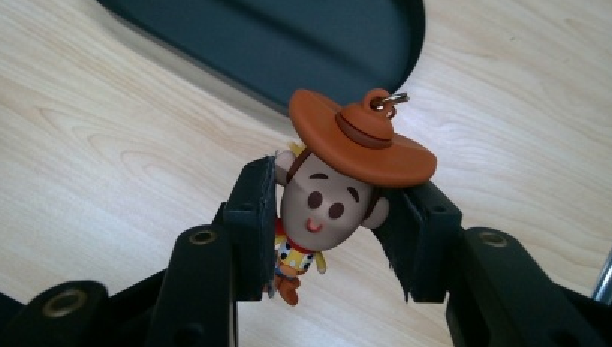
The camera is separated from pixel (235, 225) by 7.5 centimetres.
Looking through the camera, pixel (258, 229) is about 7.6 centimetres away.
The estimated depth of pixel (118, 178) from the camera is 26.2 centimetres.
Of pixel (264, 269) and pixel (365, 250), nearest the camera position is pixel (264, 269).
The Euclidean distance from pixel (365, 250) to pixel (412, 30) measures 18.8 centimetres.
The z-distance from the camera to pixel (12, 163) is 25.9 centimetres.
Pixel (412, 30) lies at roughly 27.3 centimetres from the camera.
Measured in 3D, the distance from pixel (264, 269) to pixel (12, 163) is 29.2 centimetres.
